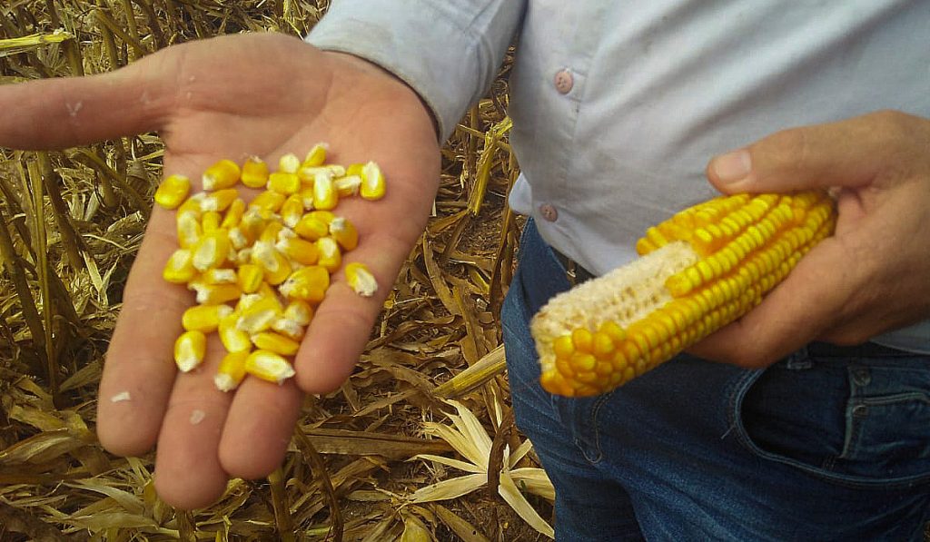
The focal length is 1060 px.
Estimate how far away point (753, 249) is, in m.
0.40
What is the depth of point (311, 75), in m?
0.48
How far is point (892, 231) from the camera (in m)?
0.40
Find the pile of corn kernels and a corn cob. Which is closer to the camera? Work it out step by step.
Pile of corn kernels: at (262, 257), depth ~ 47.5 cm
Corn cob: at (675, 287), depth ~ 38.9 cm
Compare the depths: 38.9 < 47.5
Closer: corn cob
